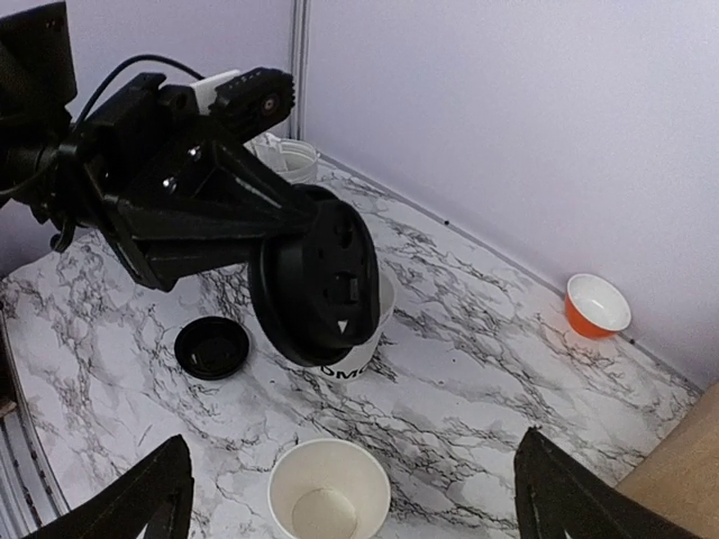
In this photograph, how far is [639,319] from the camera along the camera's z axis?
513 mm

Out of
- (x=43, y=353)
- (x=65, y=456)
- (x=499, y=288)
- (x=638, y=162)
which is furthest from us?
(x=499, y=288)

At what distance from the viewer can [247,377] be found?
1.399 ft

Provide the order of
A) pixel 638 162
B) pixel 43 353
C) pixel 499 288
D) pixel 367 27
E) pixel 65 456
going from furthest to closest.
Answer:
pixel 367 27 → pixel 499 288 → pixel 638 162 → pixel 43 353 → pixel 65 456

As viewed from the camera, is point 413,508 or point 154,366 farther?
point 154,366

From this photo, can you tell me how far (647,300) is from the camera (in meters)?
0.493

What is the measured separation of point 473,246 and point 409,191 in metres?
0.187

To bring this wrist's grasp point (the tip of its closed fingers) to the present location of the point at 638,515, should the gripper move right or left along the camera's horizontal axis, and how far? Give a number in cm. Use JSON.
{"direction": "right", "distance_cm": 5.4}

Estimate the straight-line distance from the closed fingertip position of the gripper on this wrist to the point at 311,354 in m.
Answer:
0.078

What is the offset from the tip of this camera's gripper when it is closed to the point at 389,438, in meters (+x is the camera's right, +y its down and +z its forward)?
(0.041, 0.133, 0.293)

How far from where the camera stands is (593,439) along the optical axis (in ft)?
1.270

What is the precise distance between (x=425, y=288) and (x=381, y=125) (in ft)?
1.180

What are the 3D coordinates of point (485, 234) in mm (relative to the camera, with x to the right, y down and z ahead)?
(248, -59, 677)

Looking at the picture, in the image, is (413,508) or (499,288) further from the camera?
(499,288)

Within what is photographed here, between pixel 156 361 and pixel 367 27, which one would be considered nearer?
pixel 156 361

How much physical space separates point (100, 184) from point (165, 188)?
0.030 metres

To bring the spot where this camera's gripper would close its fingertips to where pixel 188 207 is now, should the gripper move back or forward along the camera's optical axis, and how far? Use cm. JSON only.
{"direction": "forward", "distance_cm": 5.1}

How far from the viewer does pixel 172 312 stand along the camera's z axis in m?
0.485

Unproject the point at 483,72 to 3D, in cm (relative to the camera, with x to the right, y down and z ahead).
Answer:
(21.4, -31.0, 54.3)

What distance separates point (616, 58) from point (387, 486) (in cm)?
57.4

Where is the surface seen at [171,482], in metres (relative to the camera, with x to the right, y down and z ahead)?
(-0.045, 0.054, 0.080)

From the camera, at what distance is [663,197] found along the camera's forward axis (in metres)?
0.420

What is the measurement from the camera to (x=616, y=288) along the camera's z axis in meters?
0.528

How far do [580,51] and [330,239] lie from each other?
0.505 metres

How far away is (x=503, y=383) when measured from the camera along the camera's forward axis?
17.70 inches

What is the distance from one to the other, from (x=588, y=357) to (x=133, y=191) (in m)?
0.585

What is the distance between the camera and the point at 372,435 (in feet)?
1.276
